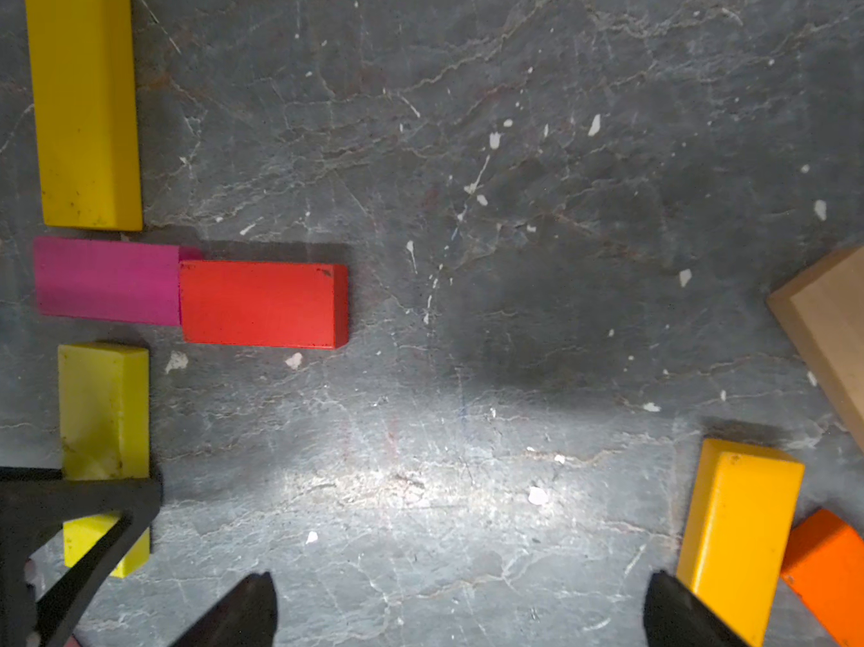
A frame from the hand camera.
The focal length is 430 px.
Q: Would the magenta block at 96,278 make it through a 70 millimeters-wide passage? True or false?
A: true
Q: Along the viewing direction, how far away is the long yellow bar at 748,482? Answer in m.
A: Roughly 0.155 meters from the viewpoint.
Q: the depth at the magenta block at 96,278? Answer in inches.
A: Looks like 6.5 inches.
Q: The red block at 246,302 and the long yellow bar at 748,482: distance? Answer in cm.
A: Straight line: 19.2 centimeters.
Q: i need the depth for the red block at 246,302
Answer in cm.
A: That's 16.1 centimeters.
